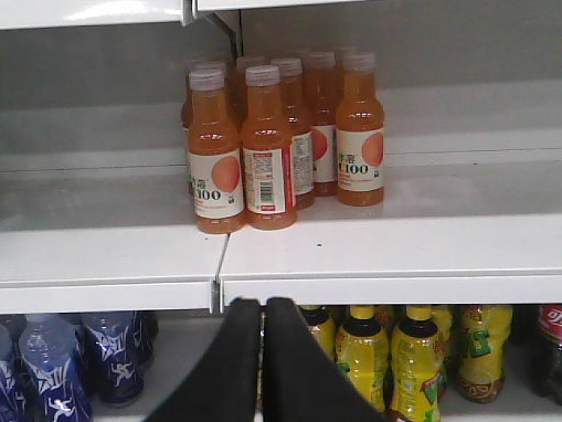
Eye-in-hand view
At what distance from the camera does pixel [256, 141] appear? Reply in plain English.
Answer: Approximately 63.9 centimetres.
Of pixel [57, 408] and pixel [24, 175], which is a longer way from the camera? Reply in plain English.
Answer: My answer is pixel [24, 175].
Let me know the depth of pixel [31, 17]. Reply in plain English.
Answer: Somewhere near 46.5 centimetres.
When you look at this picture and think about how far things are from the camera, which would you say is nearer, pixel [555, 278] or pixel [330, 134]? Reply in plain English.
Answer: Pixel [555, 278] sits closer.
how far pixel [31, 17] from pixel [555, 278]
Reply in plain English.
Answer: Somewhere around 54.9 centimetres.
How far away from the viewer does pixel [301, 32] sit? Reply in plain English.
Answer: Its depth is about 81.6 centimetres.
